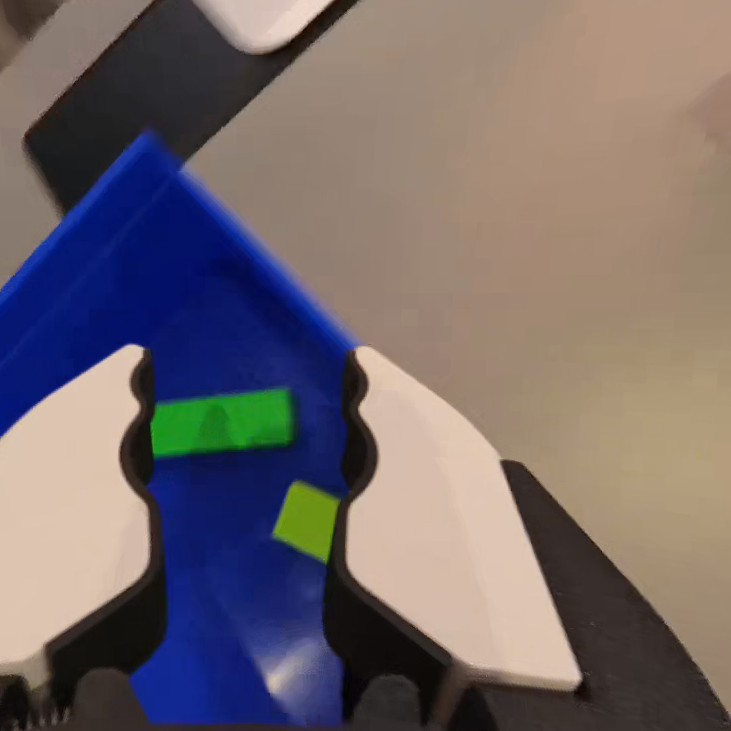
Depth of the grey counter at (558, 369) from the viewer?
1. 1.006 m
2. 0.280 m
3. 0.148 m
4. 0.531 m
2. 0.280 m
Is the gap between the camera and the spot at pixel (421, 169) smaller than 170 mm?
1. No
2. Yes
1. No
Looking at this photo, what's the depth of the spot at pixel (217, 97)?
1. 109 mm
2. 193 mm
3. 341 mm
3. 341 mm
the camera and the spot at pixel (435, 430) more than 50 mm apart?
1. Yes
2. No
1. Yes
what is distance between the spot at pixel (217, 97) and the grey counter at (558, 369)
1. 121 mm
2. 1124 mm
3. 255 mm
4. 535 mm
3. 255 mm
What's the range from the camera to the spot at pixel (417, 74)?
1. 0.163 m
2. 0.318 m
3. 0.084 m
2. 0.318 m
